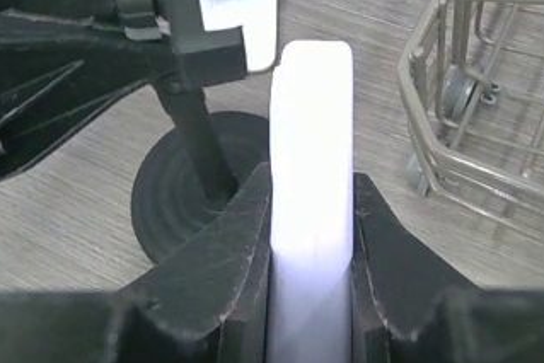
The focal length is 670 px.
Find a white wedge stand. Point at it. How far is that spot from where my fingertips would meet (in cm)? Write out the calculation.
Where the fingertips would meet: pixel (312, 187), depth ~ 14.9 cm
White wedge stand: pixel (309, 336), depth ~ 9.1 cm
Ahead = object depth - fingertip depth = 9.1 - 14.9 = -5.8 cm
Right of the fingertips ~ 0.1 cm
Down from the fingertips ~ 1.4 cm
Total distance = sqrt(ahead**2 + right**2 + down**2) = sqrt((-5.8)**2 + 0.1**2 + 1.4**2) = 6.0 cm
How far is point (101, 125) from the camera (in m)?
0.45
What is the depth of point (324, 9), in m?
0.46
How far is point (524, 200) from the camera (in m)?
0.24
